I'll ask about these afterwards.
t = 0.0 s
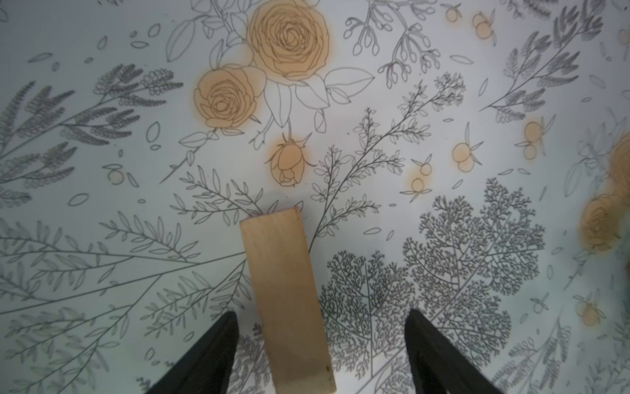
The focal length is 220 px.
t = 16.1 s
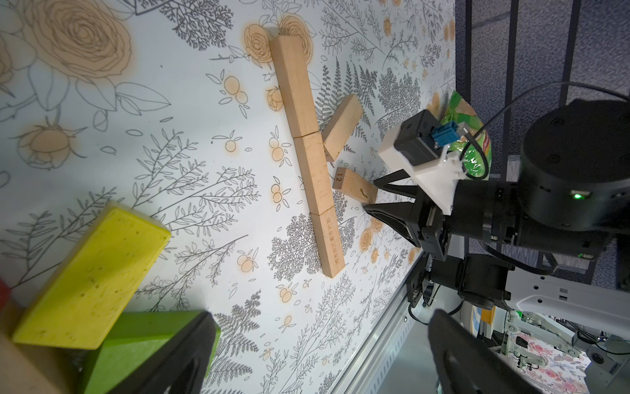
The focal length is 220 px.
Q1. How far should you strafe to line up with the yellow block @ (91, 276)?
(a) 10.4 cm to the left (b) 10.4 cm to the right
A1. a

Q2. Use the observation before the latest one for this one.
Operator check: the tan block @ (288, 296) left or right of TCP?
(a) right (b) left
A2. b

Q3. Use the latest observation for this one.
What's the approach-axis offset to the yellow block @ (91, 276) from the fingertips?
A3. 1.3 cm.

